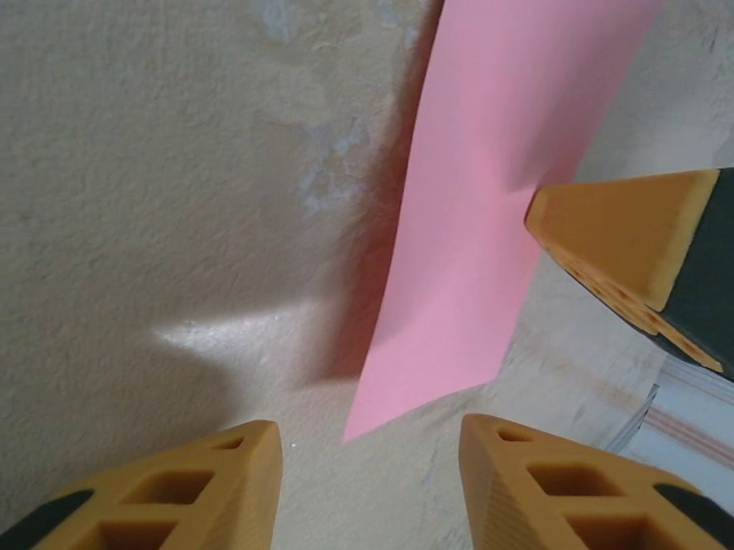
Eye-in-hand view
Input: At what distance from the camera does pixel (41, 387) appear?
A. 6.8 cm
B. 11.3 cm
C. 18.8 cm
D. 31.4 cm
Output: A
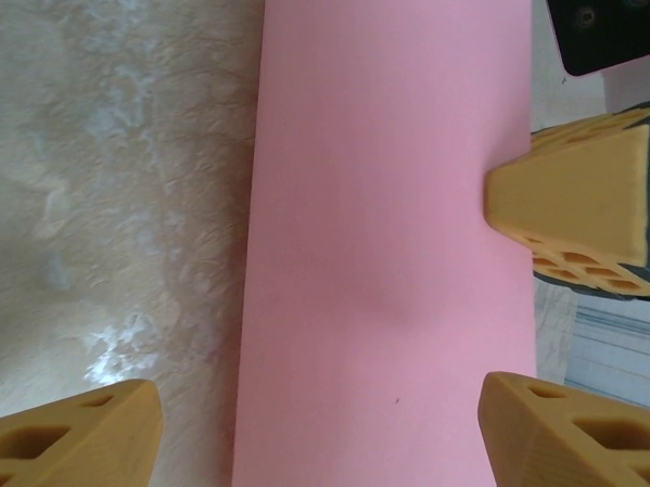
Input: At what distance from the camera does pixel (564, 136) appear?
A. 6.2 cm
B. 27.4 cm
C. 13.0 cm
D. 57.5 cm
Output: C
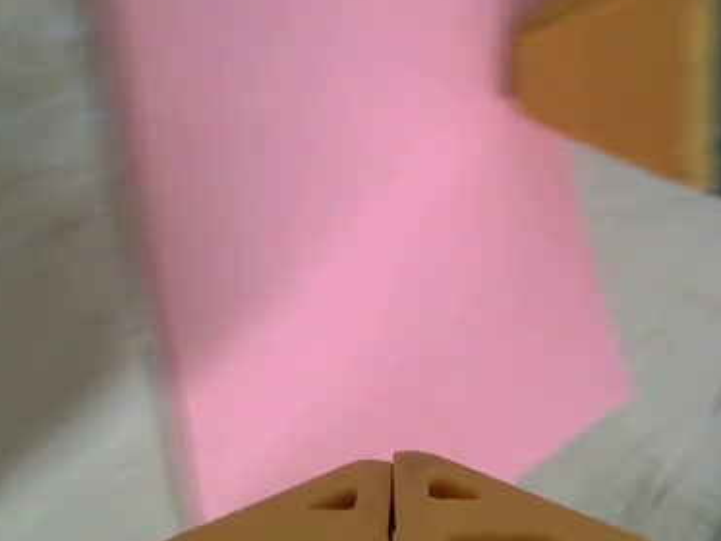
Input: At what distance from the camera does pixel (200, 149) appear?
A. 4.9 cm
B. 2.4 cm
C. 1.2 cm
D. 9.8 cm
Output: D
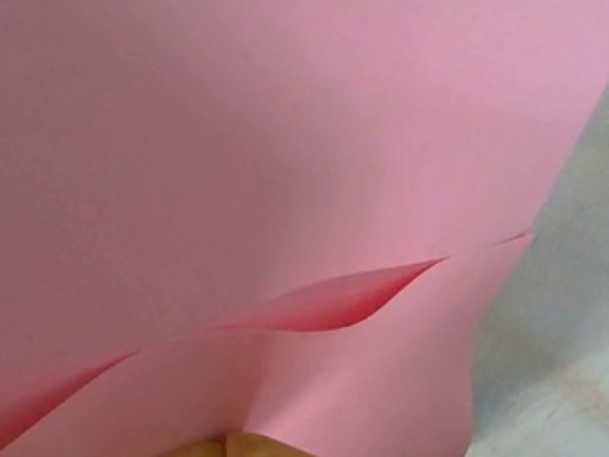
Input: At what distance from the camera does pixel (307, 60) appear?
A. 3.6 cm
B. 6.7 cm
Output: B
